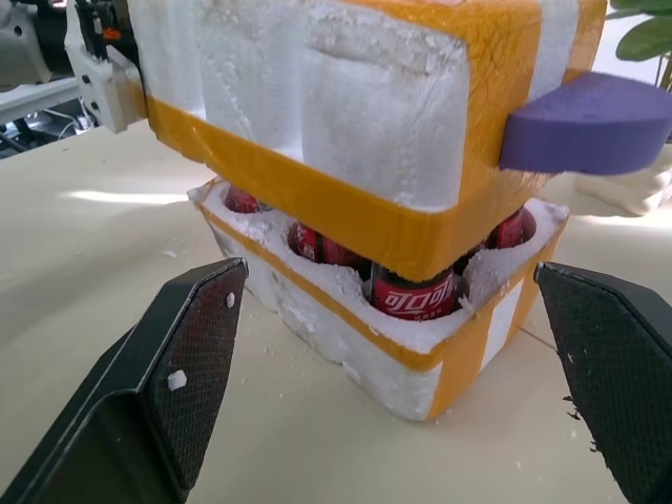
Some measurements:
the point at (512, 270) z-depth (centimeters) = 23.2
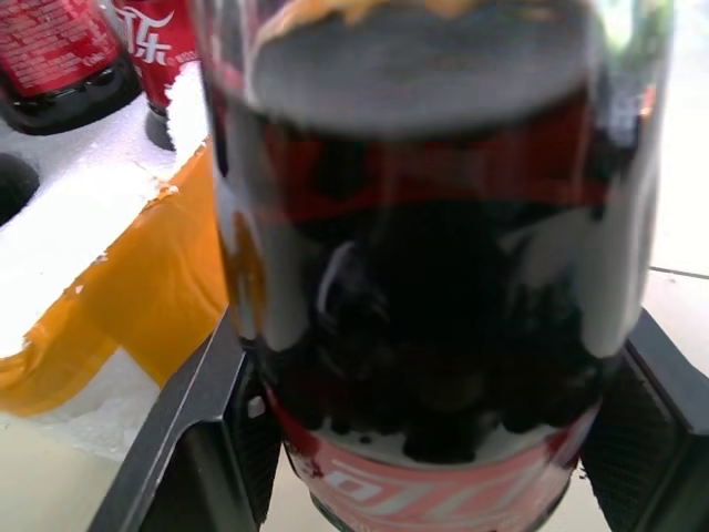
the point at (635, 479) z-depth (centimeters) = 5.9
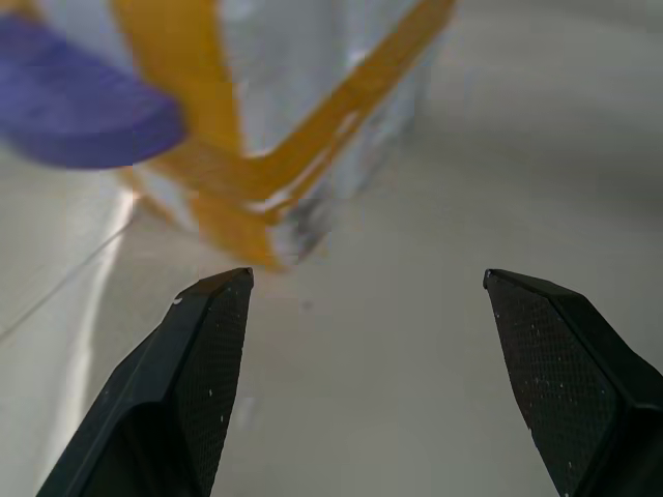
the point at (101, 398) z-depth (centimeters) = 6.0
